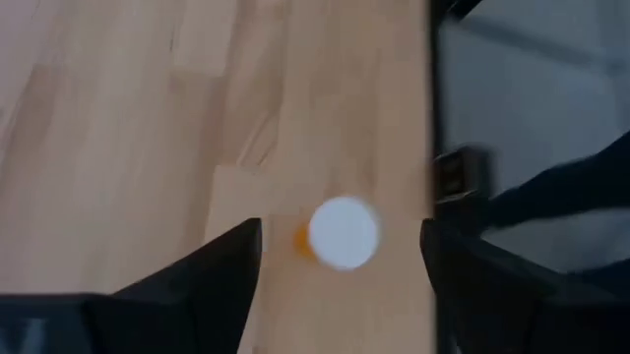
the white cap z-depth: 0.203 m
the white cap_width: 0.046 m
